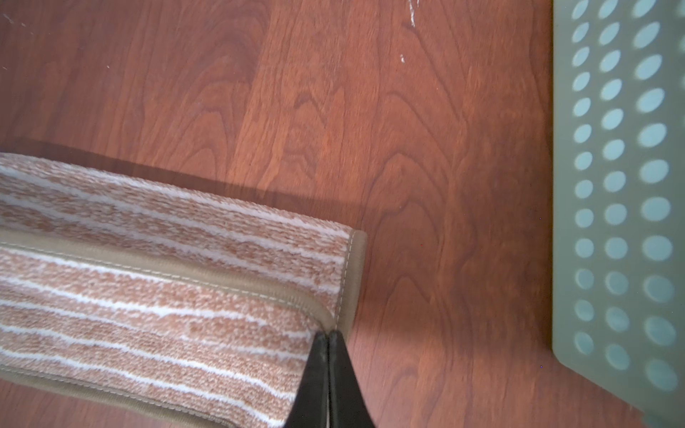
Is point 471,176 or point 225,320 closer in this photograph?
point 225,320

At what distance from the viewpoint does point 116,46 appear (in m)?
0.19

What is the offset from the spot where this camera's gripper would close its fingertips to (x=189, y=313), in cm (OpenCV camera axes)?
(-6.8, -0.7, 1.6)

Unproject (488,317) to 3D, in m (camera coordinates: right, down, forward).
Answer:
(0.092, 0.059, 0.144)

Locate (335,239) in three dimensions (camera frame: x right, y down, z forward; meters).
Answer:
(0.000, 0.015, 0.139)

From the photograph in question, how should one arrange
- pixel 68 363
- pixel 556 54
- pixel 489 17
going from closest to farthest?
pixel 68 363, pixel 556 54, pixel 489 17

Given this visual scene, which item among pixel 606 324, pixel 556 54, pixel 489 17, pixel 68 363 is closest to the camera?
pixel 606 324

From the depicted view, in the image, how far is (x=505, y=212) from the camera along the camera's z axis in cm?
15.2

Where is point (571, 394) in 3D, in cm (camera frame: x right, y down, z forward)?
(13.4, 9.6, 13.6)

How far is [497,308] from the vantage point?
0.473 ft

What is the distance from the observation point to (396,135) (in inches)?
6.47

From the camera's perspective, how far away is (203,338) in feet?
0.38

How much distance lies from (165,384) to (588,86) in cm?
27.3

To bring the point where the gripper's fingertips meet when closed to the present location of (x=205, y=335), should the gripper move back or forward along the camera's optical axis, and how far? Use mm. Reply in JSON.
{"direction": "forward", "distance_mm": 19}

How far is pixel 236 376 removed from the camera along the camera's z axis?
12.4 centimetres

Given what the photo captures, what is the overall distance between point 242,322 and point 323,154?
4.18 inches

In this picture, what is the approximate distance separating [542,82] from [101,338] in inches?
11.95

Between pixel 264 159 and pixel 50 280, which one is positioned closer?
pixel 50 280

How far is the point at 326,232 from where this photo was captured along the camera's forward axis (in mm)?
139

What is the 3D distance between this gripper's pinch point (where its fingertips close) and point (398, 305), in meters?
0.07

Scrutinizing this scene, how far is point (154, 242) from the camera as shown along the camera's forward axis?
13.7 centimetres

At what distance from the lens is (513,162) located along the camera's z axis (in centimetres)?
15.6

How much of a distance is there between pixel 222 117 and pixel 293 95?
0.176 feet

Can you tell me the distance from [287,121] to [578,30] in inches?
7.06

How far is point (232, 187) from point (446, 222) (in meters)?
0.14

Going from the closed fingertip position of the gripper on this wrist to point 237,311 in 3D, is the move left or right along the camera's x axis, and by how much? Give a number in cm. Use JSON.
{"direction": "left", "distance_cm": 4.5}

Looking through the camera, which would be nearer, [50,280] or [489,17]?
[50,280]
